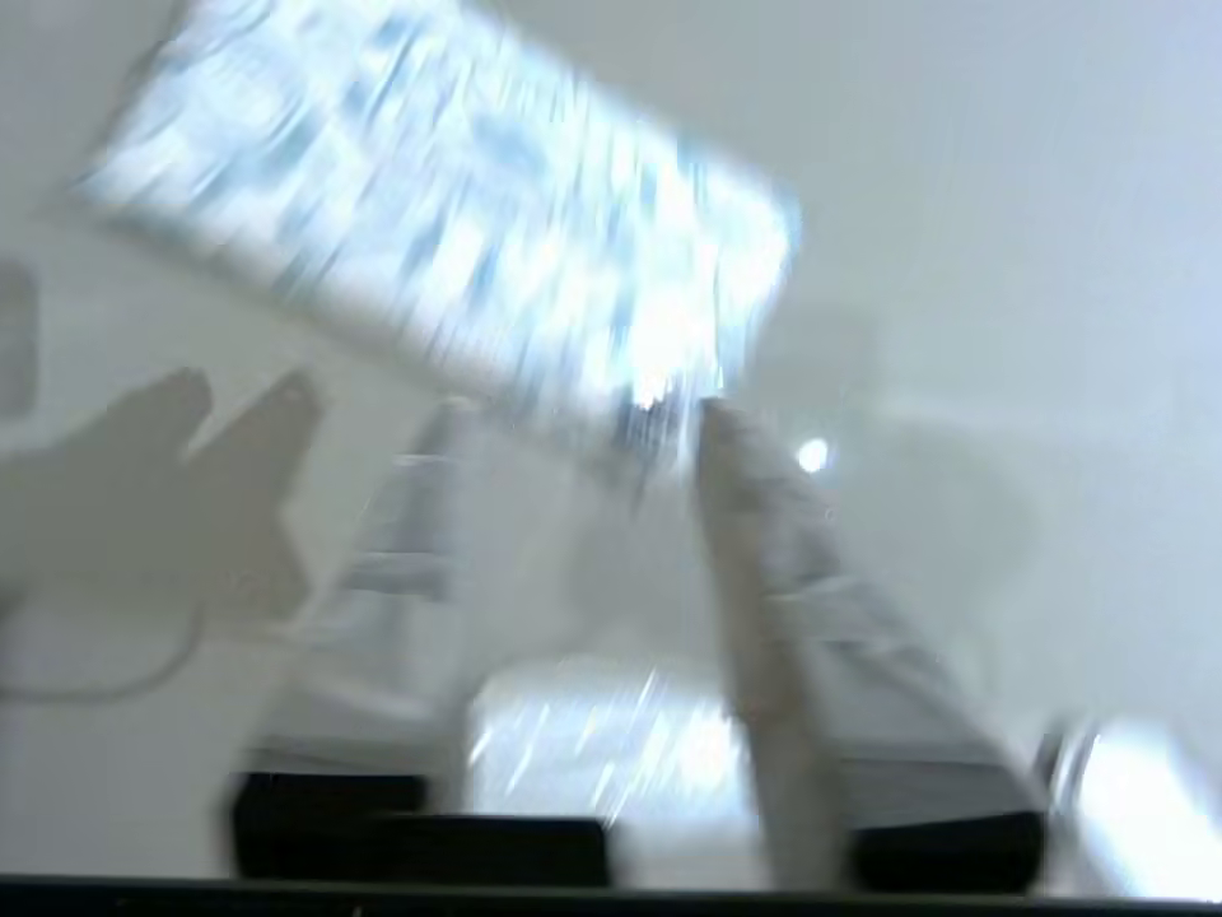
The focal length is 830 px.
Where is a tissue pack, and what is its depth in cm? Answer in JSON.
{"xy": [452, 217], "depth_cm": 36.7}
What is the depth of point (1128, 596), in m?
0.500
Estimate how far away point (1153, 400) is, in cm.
49.0
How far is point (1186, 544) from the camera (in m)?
0.510
